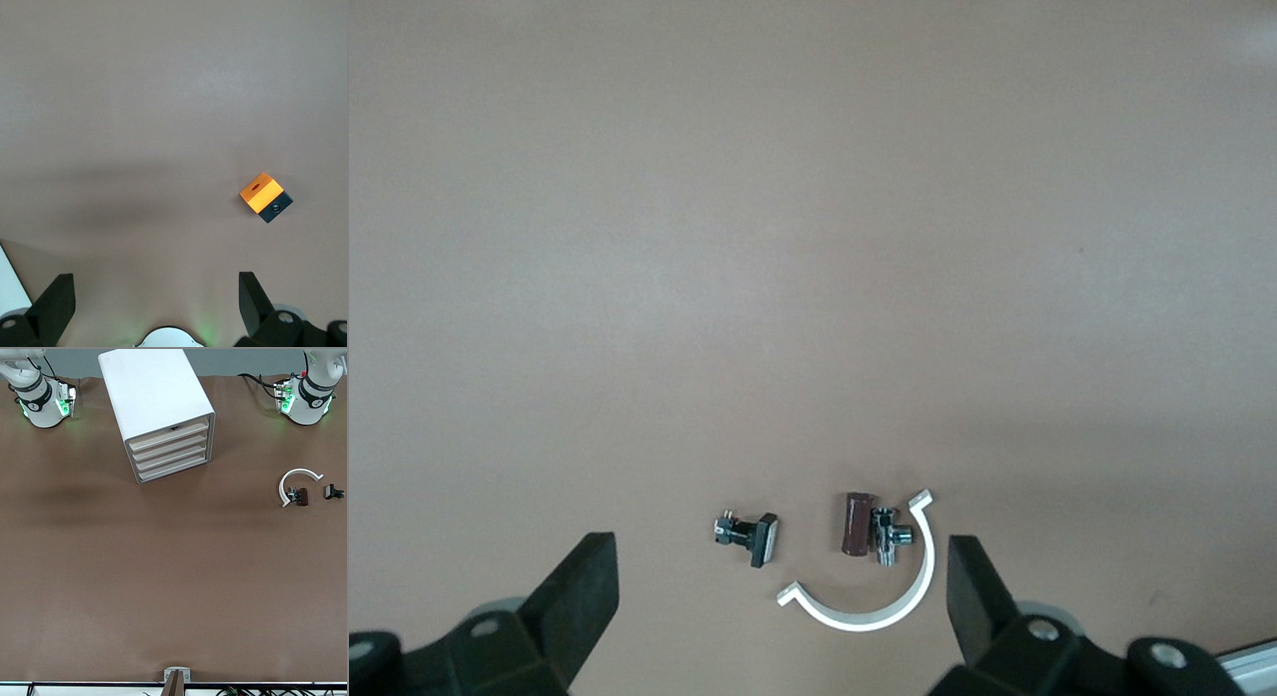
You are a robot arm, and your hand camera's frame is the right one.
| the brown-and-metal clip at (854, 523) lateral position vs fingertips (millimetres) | 48 to the right |
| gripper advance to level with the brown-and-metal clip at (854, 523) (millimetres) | 412 |
